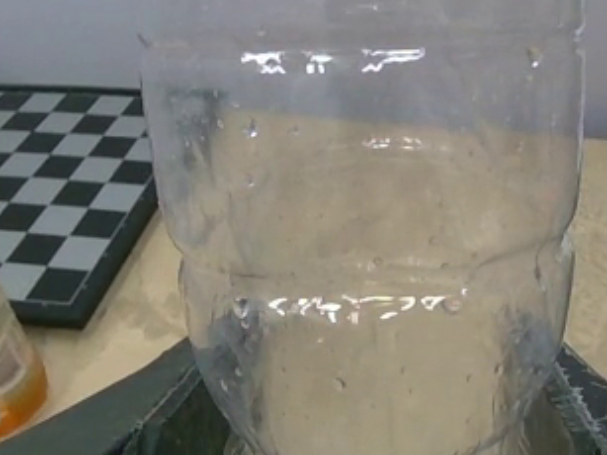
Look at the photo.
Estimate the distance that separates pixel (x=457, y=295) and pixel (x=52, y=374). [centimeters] 52.4
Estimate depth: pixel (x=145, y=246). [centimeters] 66.2
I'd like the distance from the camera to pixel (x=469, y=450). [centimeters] 9.2
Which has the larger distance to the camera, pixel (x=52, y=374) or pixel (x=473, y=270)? pixel (x=52, y=374)
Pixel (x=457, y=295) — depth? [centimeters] 8.8
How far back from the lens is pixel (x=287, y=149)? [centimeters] 8.6
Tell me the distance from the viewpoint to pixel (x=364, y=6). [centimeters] 8.1
